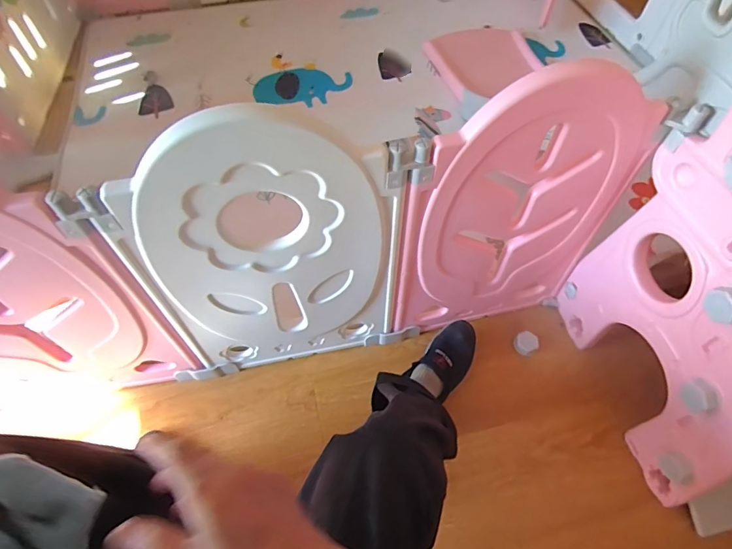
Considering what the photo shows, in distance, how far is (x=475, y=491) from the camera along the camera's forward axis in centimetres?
79.8

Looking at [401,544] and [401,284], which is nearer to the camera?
[401,544]

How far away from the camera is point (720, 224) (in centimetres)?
57.4

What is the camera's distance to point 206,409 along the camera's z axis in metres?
0.902

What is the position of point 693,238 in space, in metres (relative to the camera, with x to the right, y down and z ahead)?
(0.475, -0.052, 0.621)

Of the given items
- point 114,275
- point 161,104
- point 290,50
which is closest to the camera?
point 114,275

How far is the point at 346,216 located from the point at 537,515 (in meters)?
0.637

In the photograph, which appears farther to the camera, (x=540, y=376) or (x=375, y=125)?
(x=375, y=125)

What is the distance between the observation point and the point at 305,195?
0.561 meters

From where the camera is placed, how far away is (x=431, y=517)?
1.449 feet

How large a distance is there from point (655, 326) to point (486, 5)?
151.5cm

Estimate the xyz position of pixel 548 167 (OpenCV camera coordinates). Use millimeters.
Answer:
(267, -157, 629)

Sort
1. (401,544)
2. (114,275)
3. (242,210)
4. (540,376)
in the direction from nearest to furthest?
(401,544), (242,210), (114,275), (540,376)

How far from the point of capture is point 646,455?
78.8 cm

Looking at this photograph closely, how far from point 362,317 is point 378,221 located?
0.279 meters

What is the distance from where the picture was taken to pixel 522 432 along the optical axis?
85.8cm

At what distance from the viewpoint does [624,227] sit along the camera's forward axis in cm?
74.7

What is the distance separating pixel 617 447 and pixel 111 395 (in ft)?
3.317

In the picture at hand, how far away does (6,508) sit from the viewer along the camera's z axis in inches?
12.06

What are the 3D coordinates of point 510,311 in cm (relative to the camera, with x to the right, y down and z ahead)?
(33.4, 8.6, 99.4)

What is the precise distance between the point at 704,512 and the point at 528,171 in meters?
0.684

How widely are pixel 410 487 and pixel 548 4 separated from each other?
5.491 ft
